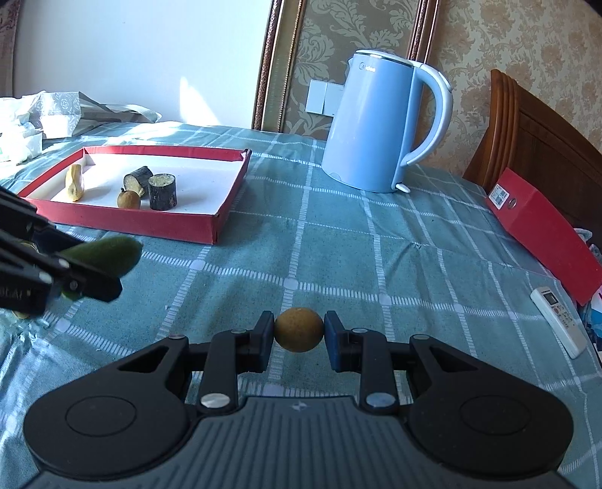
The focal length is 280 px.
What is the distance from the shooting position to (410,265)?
30.1cm

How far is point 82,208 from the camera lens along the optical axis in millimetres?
240

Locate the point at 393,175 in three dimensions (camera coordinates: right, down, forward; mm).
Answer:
(159, -124, 440)

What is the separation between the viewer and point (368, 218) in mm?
375

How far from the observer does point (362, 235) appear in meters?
0.329

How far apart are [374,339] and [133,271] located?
0.225 meters

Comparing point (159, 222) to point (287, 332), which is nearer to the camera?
point (287, 332)

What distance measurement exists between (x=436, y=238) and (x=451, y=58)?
0.613m

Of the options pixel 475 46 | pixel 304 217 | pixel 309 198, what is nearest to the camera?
pixel 304 217

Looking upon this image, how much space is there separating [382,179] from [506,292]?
264 millimetres

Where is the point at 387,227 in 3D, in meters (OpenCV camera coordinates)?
(0.119, -0.031, 0.364)

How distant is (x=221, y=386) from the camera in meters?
0.062

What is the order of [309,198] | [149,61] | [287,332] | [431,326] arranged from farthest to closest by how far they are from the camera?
[149,61] → [309,198] → [431,326] → [287,332]

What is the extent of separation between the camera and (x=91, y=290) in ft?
0.417

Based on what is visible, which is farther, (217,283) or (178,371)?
(217,283)

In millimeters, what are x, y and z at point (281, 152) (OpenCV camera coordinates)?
(-31, -188, 523)

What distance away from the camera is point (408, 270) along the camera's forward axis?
0.295m

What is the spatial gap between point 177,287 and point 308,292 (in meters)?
0.115

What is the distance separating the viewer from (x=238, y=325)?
8.18 inches

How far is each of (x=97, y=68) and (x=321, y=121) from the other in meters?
0.817

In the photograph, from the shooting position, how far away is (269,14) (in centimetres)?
50.9

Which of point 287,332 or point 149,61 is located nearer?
point 287,332
